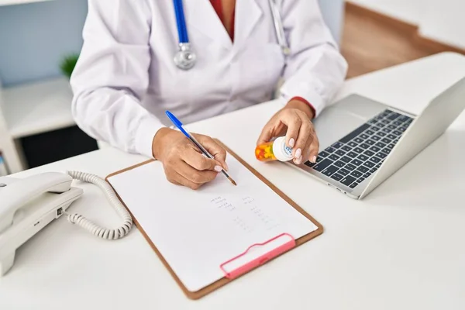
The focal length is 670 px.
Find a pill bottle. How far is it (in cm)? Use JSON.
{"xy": [273, 150], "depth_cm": 103.1}
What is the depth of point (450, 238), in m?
0.909
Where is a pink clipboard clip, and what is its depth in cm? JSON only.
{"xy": [260, 258], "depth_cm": 86.1}
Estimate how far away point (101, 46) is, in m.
1.148
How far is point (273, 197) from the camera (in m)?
0.974
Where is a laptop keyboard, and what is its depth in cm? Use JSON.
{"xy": [362, 149], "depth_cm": 109.0}
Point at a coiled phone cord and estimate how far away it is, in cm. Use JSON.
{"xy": [112, 202], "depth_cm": 96.3}
